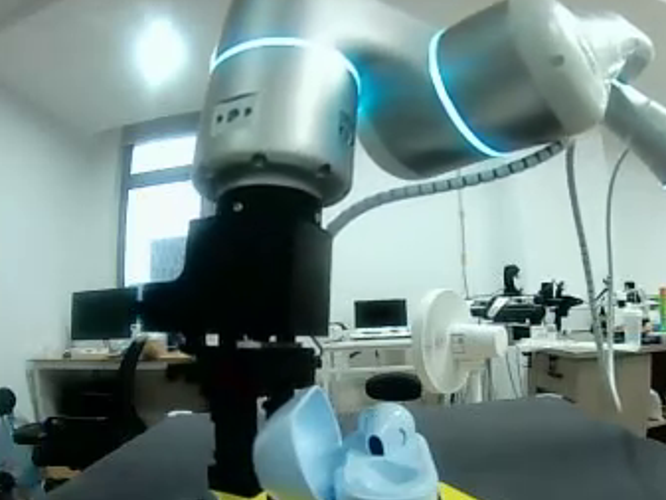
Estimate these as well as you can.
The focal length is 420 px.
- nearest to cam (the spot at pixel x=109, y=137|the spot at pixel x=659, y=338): the spot at pixel x=659, y=338
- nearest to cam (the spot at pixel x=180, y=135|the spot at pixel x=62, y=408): the spot at pixel x=62, y=408
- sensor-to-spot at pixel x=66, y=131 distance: 260 cm
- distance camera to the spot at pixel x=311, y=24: 22 cm
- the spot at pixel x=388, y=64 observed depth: 24 cm
